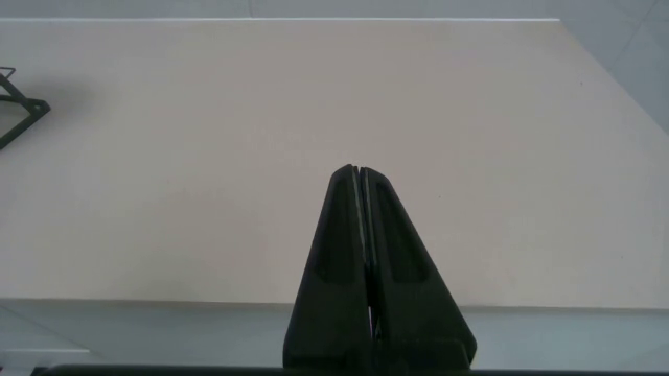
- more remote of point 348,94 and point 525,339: point 348,94
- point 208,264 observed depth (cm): 35.2
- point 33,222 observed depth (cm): 38.0
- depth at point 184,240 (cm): 36.9
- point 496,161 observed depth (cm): 44.0
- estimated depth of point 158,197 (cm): 40.5
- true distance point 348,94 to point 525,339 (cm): 39.9
